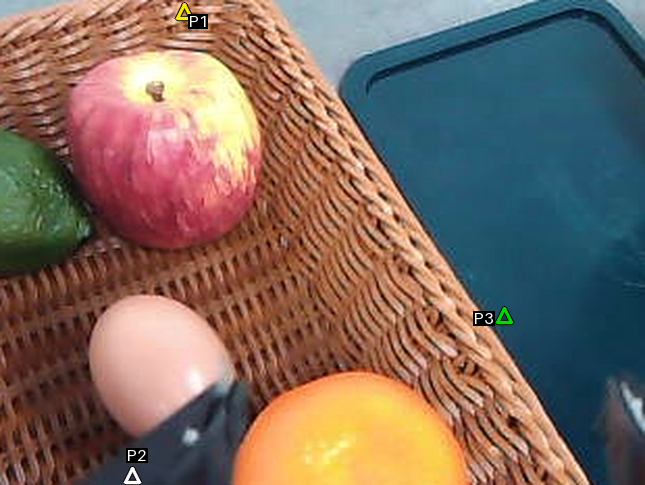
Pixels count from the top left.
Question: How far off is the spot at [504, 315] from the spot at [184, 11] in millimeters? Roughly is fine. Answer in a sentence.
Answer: The actual distance between the spot at [184, 11] and the spot at [504, 315] is close to 190 millimeters.

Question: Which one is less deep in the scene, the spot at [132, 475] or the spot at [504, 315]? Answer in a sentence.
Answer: In the depth comparison of the spot at [132, 475] and the spot at [504, 315], the closer one is the spot at [132, 475].

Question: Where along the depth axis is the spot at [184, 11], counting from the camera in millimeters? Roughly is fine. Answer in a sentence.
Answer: The estimated depth of the spot at [184, 11] from the camera is 413 millimeters.

